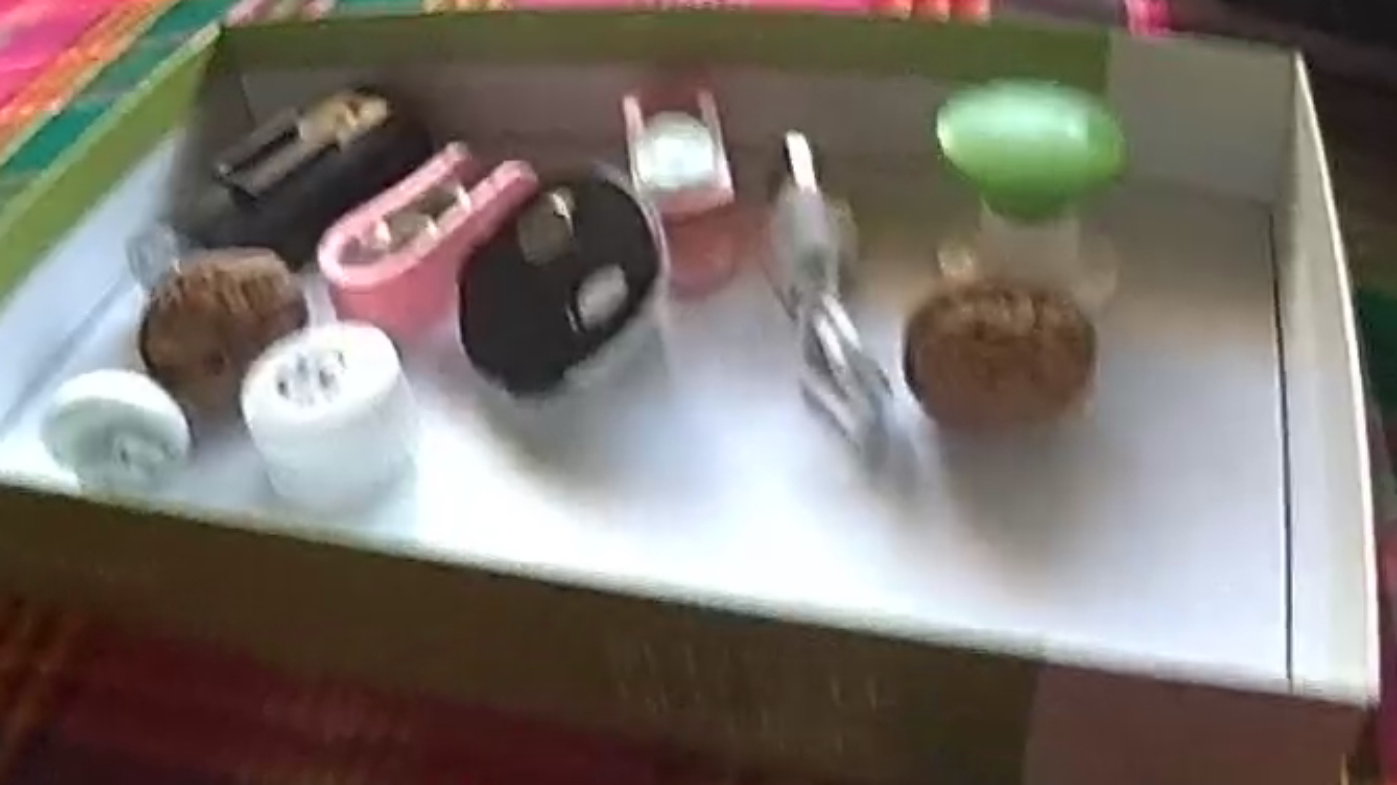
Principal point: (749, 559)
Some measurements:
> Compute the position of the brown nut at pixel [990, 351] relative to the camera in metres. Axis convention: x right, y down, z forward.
[0.036, -0.030, 0.186]
